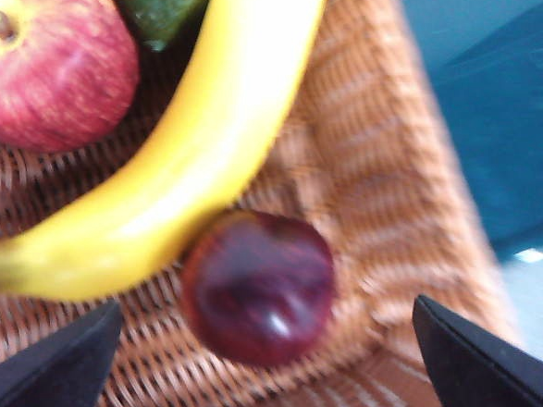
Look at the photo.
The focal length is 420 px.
Along the gripper's own axes, the green fruit is offset from the fingertips by 4cm to the left, 9cm up and 7cm forward.
To aim the arm at the yellow banana, jog it 3cm to the left and 3cm up.
Centering the tool tip on the red apple calls for a sideways translation of 7cm to the left.
The approach depth from the fingertips to the red apple is about 3cm.
